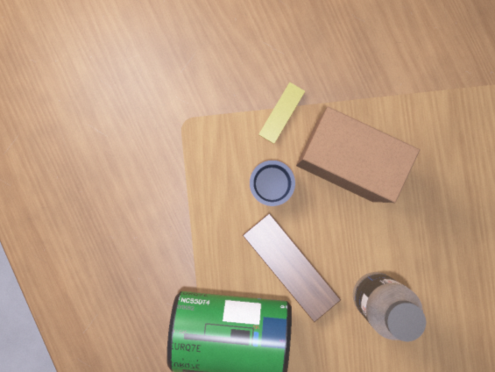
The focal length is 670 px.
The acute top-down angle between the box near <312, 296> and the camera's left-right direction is 50°.
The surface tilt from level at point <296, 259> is 0°.
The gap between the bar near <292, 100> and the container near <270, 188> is 0.8 in.
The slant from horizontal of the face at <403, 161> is 0°.
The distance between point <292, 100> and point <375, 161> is 5.7 in.
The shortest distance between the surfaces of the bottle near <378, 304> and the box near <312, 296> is 0.5 in.
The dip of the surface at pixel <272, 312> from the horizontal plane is 52°.
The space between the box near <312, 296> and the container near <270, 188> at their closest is 0.3 in.
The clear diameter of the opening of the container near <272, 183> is 1.4 in.
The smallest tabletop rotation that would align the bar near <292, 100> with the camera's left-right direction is 59°.
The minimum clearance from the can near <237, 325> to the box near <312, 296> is 0.4 in.
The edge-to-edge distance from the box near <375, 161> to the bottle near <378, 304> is 2.7 in.
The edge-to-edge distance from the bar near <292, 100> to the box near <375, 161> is 1.0 in.
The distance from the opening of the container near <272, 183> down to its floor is 1.2 in.
